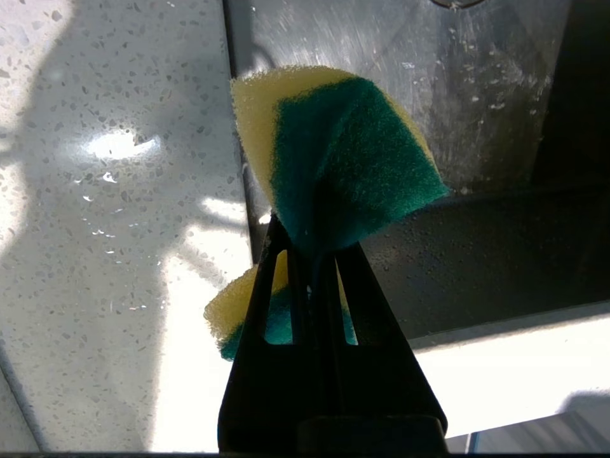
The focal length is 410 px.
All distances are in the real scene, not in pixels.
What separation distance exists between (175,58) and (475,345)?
273 mm

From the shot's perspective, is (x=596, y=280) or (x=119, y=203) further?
(x=596, y=280)

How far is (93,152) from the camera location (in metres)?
0.20

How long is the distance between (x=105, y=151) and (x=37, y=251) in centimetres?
6.8

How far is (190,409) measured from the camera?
0.898ft

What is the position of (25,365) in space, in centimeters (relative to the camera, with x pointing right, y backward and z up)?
(-16.9, -23.3, -8.2)

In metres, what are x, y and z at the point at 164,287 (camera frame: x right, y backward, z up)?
(-0.082, -0.234, -0.034)

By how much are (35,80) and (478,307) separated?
1.098 feet

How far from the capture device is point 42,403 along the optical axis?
245 millimetres

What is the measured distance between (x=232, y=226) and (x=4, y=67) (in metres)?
0.13

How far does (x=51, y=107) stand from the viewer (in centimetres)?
18.5

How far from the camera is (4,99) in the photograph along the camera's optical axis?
180 millimetres

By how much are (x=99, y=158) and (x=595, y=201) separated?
1.756 feet

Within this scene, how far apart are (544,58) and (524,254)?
229 mm

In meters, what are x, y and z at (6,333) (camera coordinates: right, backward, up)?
(-0.172, -0.222, -0.060)

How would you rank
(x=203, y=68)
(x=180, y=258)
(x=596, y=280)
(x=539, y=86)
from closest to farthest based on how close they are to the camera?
(x=203, y=68), (x=180, y=258), (x=596, y=280), (x=539, y=86)

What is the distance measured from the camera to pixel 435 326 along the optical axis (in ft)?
1.06

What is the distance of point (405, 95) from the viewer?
1.492ft

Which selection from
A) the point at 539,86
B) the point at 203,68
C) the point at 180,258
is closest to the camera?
the point at 203,68

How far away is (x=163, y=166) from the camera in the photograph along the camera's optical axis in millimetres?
208

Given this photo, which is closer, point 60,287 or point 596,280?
point 60,287

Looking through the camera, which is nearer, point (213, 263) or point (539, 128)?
point (213, 263)

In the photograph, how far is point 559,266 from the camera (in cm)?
39.2
